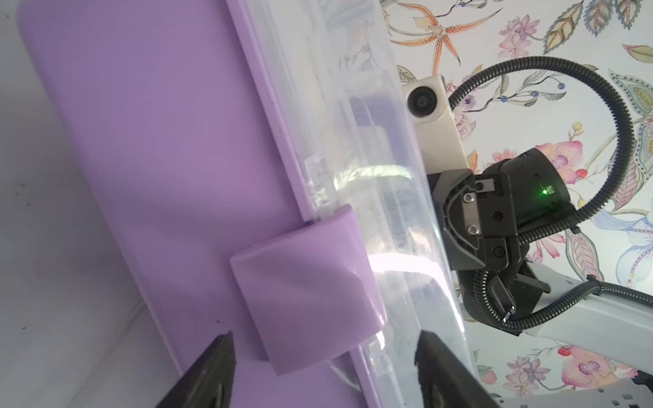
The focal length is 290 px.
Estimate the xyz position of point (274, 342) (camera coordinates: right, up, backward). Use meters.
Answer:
(-0.020, -0.048, -0.112)

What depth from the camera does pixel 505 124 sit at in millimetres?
630

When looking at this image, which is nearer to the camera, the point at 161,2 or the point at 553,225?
the point at 161,2

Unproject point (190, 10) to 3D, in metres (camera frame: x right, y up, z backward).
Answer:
(-0.044, 0.059, -0.091)

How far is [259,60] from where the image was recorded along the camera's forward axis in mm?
93

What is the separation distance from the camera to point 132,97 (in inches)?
3.70

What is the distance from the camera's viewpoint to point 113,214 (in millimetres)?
101

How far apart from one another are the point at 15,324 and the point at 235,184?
0.396 feet

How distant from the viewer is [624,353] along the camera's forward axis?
28.3 cm

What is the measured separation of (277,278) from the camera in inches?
4.22

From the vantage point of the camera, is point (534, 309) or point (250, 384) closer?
point (250, 384)

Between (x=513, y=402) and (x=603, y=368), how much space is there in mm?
405

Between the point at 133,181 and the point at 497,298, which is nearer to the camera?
the point at 133,181

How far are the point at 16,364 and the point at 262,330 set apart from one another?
0.112m

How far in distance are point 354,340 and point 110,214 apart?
0.098 metres

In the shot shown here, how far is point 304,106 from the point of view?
0.105 metres

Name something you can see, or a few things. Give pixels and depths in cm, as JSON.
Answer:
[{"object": "floral wall", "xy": [632, 25], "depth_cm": 54.1}, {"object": "box", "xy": [152, 124], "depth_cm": 9.6}]

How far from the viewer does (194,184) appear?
4.00 inches
